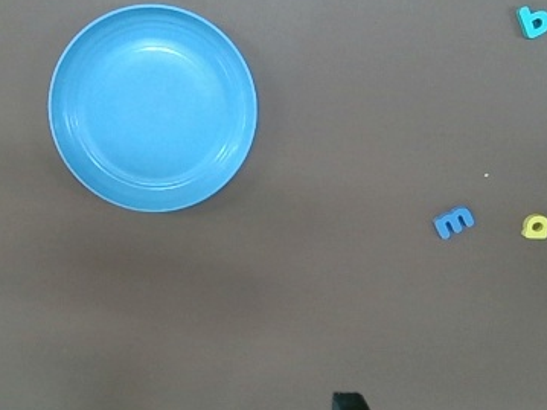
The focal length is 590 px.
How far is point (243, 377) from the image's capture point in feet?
2.179

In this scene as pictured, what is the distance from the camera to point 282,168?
0.603 m

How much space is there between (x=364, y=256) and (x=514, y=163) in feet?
0.582

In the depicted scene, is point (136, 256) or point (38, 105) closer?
point (38, 105)

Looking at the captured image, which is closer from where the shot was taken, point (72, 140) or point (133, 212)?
point (72, 140)

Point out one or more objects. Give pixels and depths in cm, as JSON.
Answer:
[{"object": "blue plate", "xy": [154, 108], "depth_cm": 56.3}]

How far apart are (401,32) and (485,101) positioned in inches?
4.37

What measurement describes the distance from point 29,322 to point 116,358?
103 millimetres

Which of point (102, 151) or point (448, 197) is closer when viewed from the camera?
point (102, 151)

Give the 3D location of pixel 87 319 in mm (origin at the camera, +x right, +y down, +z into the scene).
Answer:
(-200, 123, 621)

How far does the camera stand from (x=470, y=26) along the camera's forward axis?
23.17 inches

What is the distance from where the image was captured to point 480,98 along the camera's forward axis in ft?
2.003

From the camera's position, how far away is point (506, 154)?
631 millimetres

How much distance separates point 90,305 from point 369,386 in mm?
323

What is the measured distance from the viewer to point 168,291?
0.624 m

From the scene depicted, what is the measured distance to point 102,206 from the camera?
58.9 cm

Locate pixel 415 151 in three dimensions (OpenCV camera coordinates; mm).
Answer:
(141, -54, 617)

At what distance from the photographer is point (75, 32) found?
1.766ft
